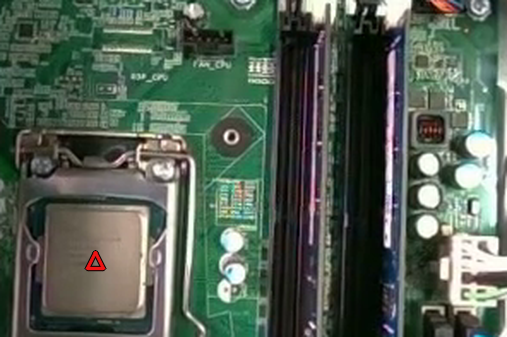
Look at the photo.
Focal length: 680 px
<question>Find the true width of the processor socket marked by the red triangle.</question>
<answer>2.9 cm</answer>
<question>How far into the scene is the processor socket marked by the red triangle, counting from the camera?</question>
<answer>19.5 cm</answer>
